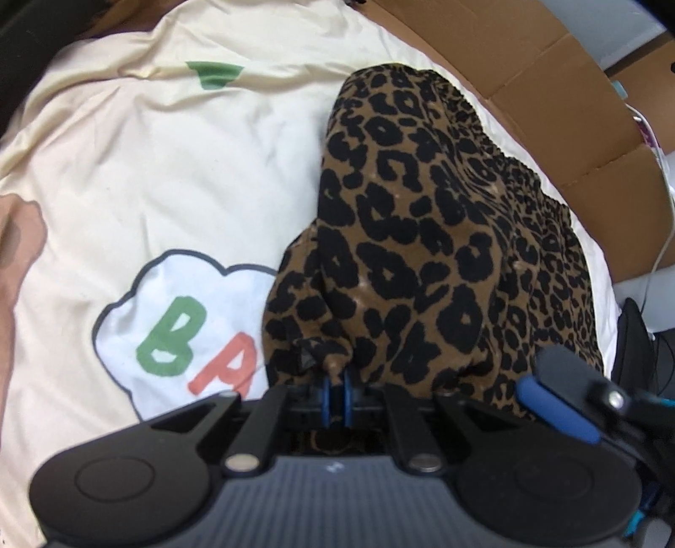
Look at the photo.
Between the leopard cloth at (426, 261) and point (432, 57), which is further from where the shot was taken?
The farther one is point (432, 57).

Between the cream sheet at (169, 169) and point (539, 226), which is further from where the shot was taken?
The farther one is point (539, 226).

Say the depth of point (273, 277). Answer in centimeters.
Somewhere near 17.7 cm.

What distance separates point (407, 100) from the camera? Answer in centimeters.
Somewhere near 17.1 cm.

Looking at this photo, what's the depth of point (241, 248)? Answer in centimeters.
17.2 cm from the camera.

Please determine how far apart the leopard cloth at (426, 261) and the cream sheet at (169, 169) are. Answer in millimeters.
It comes to 163 mm.

